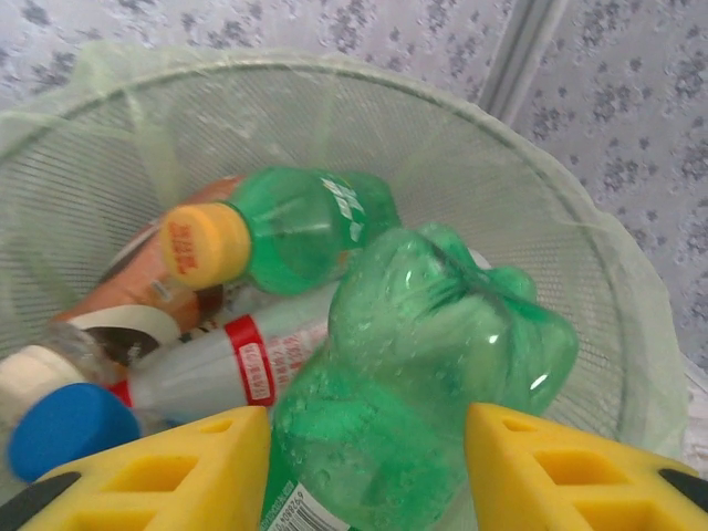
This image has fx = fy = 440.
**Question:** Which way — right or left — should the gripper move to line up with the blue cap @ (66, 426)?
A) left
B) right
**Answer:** A

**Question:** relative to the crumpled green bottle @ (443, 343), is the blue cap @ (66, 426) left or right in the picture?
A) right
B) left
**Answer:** B

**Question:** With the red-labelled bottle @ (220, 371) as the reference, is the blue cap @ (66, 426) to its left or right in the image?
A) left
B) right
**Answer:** A

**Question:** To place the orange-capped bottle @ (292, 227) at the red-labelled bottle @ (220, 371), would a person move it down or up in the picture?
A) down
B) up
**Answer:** A

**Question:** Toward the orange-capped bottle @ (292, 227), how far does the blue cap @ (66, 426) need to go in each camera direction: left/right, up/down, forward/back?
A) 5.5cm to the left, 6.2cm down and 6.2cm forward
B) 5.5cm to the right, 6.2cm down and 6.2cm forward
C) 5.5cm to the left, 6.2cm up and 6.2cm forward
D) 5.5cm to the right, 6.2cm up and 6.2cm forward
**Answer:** D

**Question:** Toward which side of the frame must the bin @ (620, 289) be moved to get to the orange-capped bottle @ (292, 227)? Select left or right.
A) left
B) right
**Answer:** A

